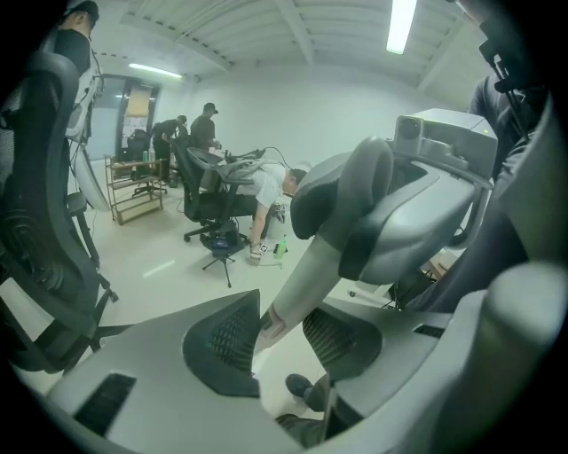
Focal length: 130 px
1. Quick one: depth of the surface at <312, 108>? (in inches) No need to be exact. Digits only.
65
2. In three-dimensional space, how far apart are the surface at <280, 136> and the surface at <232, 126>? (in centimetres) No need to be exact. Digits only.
113
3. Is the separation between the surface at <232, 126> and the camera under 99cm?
no
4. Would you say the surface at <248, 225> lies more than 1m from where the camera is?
yes
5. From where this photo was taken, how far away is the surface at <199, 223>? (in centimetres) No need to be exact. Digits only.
155
